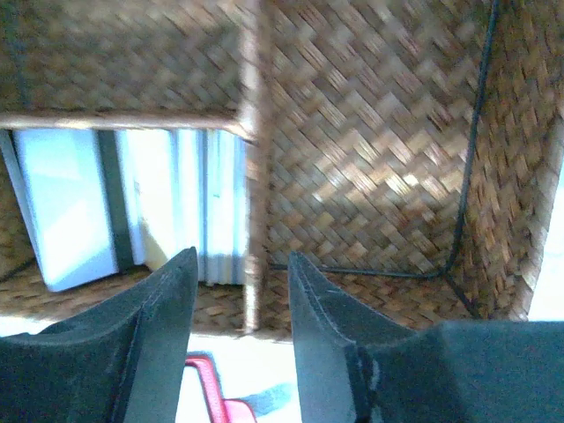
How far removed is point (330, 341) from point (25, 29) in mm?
249

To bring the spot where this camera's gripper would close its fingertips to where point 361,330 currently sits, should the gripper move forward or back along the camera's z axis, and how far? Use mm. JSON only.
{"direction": "back", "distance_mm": 76}

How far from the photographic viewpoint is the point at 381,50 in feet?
0.661

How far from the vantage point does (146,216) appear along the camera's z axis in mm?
211

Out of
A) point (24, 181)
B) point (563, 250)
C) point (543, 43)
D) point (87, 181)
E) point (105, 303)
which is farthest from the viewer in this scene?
point (563, 250)

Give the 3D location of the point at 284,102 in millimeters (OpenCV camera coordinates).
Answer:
(1, -61, 213)

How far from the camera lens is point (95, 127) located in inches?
5.77

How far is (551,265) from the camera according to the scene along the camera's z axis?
0.231 m

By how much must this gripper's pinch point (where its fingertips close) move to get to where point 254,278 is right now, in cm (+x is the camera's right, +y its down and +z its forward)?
(0.3, 1.2, 2.4)

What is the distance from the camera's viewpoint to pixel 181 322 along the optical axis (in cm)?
11.6

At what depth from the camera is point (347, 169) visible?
0.221m

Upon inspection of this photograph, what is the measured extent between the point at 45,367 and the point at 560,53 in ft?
0.569

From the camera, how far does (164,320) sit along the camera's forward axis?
0.314 ft

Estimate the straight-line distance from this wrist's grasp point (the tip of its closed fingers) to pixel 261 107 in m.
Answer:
0.060

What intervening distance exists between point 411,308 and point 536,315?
9.6 cm

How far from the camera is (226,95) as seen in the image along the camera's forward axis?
0.700 feet

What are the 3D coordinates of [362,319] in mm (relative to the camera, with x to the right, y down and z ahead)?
(17, 22, 81)

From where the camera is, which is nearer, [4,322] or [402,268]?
[4,322]

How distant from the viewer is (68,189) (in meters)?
0.188

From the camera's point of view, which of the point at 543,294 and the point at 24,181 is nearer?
the point at 24,181

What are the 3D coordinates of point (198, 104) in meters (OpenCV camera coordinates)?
(-0.048, -0.061, 0.216)

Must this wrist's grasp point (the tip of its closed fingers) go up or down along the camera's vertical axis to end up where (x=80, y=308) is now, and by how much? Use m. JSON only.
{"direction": "down", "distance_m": 0.032}

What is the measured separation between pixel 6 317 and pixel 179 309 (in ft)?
0.404

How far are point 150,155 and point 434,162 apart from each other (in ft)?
0.505

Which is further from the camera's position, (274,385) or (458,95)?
(274,385)

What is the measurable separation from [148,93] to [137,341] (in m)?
0.177

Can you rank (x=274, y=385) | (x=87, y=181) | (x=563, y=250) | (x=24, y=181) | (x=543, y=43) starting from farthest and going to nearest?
(x=274, y=385) → (x=563, y=250) → (x=87, y=181) → (x=24, y=181) → (x=543, y=43)
